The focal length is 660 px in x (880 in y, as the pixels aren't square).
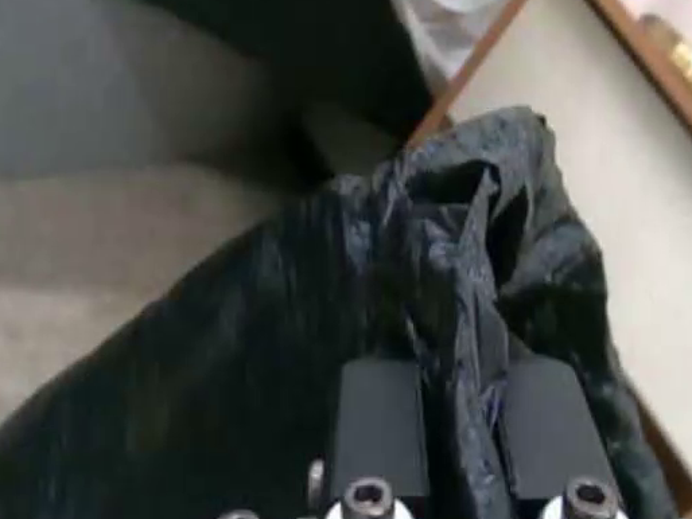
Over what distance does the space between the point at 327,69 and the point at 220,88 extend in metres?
0.13

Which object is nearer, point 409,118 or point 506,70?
point 506,70

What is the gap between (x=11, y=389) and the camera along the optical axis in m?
0.47

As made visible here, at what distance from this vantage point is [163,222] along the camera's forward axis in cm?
73.1

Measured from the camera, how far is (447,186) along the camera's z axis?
13.9cm

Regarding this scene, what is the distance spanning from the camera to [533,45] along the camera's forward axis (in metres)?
0.64

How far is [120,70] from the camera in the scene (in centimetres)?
58.9

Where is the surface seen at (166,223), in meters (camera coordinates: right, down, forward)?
(-0.194, -0.027, 0.735)

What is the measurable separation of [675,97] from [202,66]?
0.45 metres

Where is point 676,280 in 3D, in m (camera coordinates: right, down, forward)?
(0.291, 0.014, 0.567)

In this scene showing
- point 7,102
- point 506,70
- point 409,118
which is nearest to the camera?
point 7,102

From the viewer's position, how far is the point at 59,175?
2.087ft

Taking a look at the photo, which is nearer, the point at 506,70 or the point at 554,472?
the point at 554,472

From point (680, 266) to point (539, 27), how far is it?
21.5cm

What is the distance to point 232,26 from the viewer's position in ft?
1.93

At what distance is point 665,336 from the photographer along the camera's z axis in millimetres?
570

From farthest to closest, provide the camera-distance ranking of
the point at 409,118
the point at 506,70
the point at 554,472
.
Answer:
the point at 409,118, the point at 506,70, the point at 554,472

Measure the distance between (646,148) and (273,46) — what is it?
346 millimetres

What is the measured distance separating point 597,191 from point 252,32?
33.0 centimetres

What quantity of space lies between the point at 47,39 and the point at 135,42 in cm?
8.9

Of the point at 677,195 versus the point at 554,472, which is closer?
the point at 554,472

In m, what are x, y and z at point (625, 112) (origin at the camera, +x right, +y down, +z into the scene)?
(0.253, -0.100, 0.596)

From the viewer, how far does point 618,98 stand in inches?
23.61
